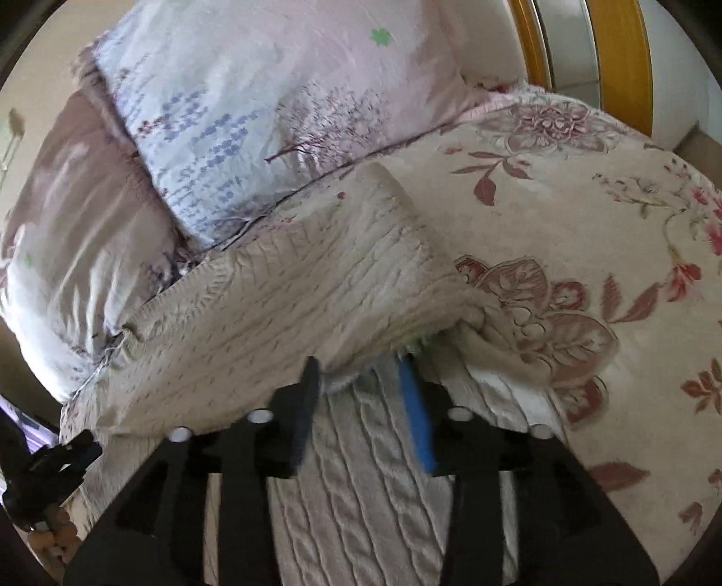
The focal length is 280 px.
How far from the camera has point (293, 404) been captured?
0.085 metres

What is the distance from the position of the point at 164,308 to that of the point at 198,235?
0.316 feet

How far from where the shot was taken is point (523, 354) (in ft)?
0.370

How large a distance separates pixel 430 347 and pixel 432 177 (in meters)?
0.163

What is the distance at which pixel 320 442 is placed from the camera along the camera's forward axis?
121mm

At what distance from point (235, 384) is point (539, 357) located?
0.179m

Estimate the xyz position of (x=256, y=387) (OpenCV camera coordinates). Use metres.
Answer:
(-0.064, 0.058, 0.156)

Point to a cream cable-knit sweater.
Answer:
(307,287)

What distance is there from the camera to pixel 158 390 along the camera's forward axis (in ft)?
0.641

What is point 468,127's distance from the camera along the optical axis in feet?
0.859

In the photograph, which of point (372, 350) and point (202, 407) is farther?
point (202, 407)

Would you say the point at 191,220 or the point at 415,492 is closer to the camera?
the point at 415,492

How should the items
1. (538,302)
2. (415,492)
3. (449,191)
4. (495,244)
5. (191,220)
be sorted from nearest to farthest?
(415,492) → (538,302) → (495,244) → (449,191) → (191,220)

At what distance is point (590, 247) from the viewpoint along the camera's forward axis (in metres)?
0.125

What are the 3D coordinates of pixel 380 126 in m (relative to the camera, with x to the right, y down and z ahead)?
(0.022, -0.177, 0.256)

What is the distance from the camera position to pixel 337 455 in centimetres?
11.3

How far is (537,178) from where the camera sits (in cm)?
17.7

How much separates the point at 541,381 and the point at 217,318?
0.233 m

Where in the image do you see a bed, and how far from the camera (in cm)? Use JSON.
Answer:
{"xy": [565, 215], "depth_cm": 14.7}
